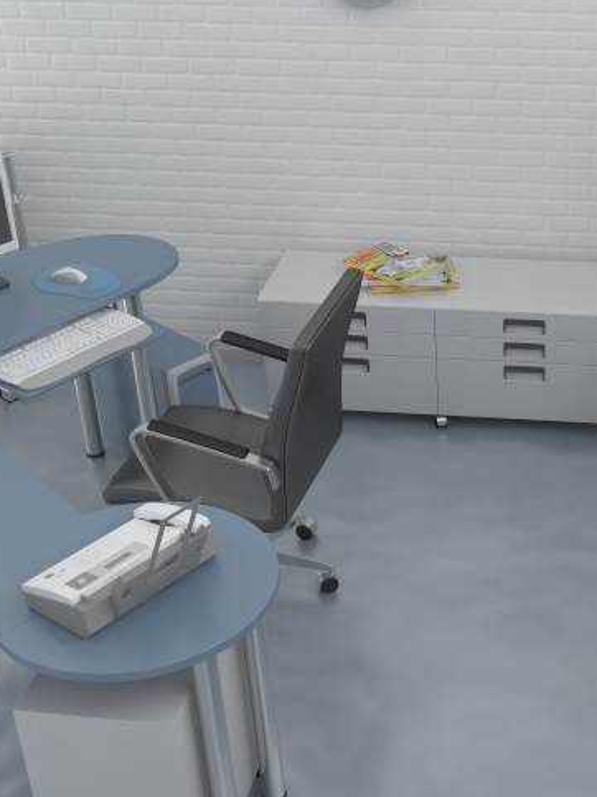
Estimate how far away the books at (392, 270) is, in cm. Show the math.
Opposite edges: (344, 265), (448, 260)
Real size: about 36.5 cm
Apparent size = sqrt((448 - 344)^2 + (265 - 260)^2) = 104 px
Focal length: about 1460 px
Distance from the camera = focal length * real size / apparent size = 1460 * 36.5 / 104 = 512.4 cm
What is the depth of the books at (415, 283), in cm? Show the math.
Opposite edges: (372, 293), (455, 268)
Real size: about 30.2 cm
Apparent size = sqrt((455 - 372)^2 + (293 - 268)^2) = 87 px
Distance from the camera = focal length * real size / apparent size = 1460 * 30.2 / 87 = 506.8 cm
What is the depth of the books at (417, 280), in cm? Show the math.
Opposite edges: (366, 277), (454, 271)
Real size: about 30.9 cm
Apparent size = sqrt((454 - 366)^2 + (277 - 271)^2) = 88 px
Distance from the camera = focal length * real size / apparent size = 1460 * 30.9 / 88 = 512.7 cm
